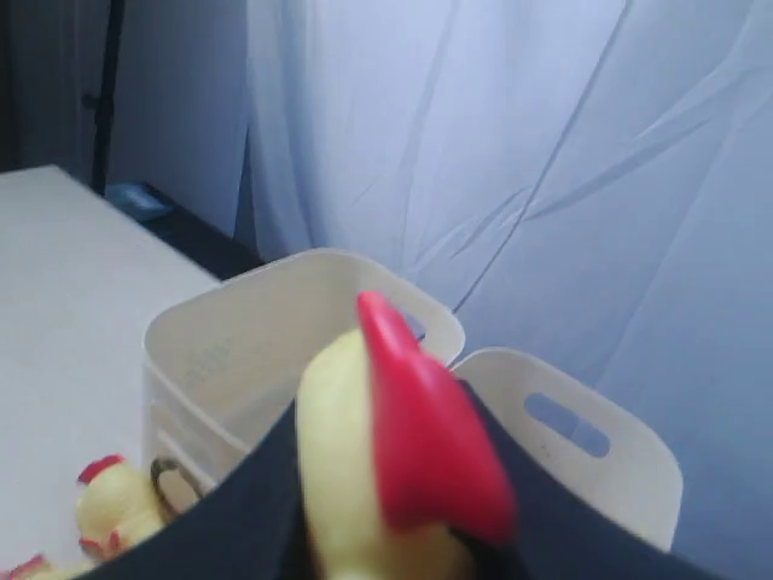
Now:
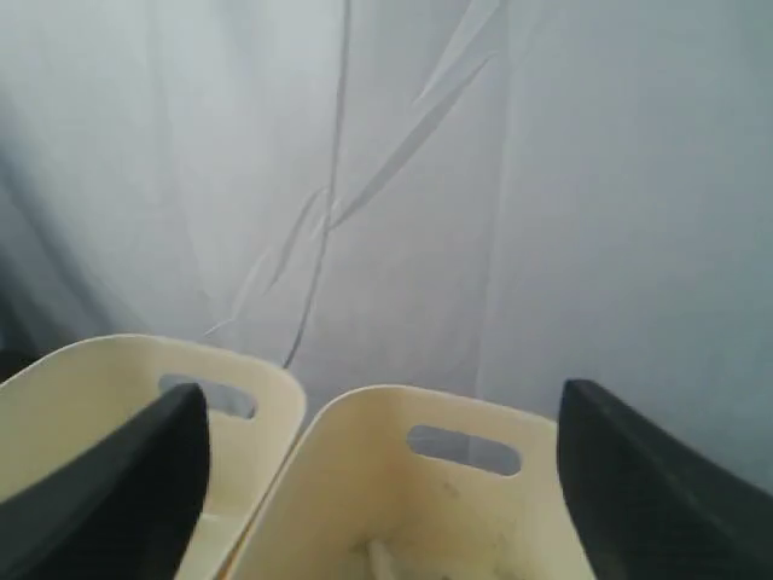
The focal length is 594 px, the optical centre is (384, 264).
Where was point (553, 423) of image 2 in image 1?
[652, 432]
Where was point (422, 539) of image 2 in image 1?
hidden
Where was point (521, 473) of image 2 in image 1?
[605, 457]
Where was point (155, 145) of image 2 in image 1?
[408, 120]
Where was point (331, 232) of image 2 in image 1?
[519, 227]
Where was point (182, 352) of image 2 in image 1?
[387, 278]
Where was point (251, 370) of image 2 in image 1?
[431, 308]
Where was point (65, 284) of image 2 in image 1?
[302, 200]
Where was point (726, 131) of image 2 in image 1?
out of view
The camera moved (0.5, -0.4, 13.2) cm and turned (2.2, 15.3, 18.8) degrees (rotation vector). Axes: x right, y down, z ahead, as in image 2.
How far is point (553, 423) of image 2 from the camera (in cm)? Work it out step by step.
Same point in image 1: (652, 432)
Lens distortion: small
Without the rotation = (652, 432) rotated by (-2.2, -15.3, -18.8) degrees = (521, 377)
Parallax in y = 377 - 423 = -46 px
Pixels from centre = 377 - 264 = 113 px
Depth = (focal length · move down - pixels from centre · move ahead) / parallax = (594 · (-0.4) - 113 · 13.2) / (-46) = (-237.6 - 1491.6) / (-46) = -1729.2 / (-46) = 37.6 cm
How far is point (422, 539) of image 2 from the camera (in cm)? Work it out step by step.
Same point in image 1: hidden, so can't triangulate
Depth by eye ≈ 43.3 cm
